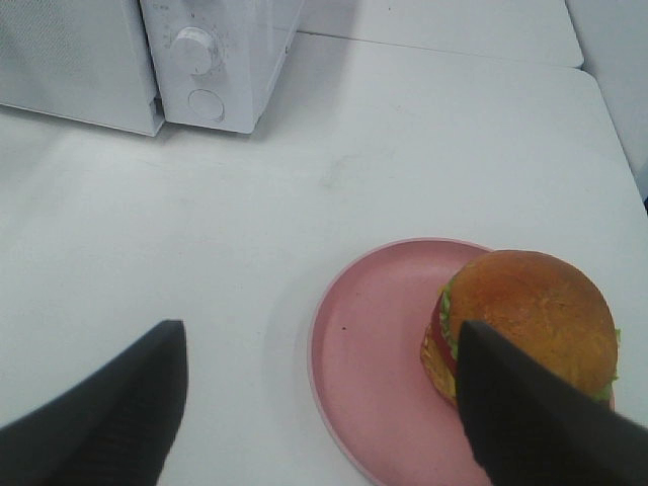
Q1. Horizontal and vertical move so the jaws point at the microwave at (203, 60), in inches?
A1. left: 3.9 and up: 1.9

Q2. How far away is the pink plate at (375, 334) from the hand's fingertips, in inches? Just the number.
A2. 10.9

Q3. Where does the burger at (527, 319) sit, left or right, with respect to the gripper?
A3. right

Q4. The microwave at (203, 60): how far in front of the fingers, along the direction the hand points, in inches? Just the number.
A4. 14.5

Q5. Estimate how much forward motion is left before the fingertips come level with the burger at (527, 319). Give it in inches. Just the number.
A5. 6.2

